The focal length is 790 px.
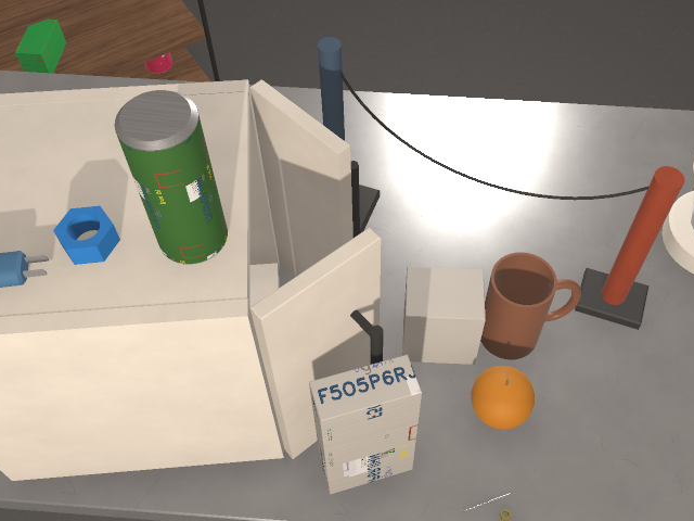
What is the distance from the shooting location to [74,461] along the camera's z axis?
77.9 centimetres

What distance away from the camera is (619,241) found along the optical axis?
0.96 meters

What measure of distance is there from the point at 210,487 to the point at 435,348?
27.0 cm

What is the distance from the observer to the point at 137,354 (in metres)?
0.61

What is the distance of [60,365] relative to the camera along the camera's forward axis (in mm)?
617

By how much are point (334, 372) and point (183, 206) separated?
0.834 feet

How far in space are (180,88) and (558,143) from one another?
1.798ft

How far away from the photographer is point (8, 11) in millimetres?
1713

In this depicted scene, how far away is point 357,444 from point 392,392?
0.08 metres

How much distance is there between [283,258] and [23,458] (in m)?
0.34

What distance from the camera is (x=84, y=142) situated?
2.223ft

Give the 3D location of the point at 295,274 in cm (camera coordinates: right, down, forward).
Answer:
(-6.0, 1.6, 92.7)

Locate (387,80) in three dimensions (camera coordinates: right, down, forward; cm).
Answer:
(11.2, -49.5, 217.6)

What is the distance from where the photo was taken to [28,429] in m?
0.71

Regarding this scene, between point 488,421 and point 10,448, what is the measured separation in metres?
0.46

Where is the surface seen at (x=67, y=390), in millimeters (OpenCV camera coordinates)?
(-227, 106, 653)

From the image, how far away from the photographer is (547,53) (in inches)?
87.62

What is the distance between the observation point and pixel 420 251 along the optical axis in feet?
3.13
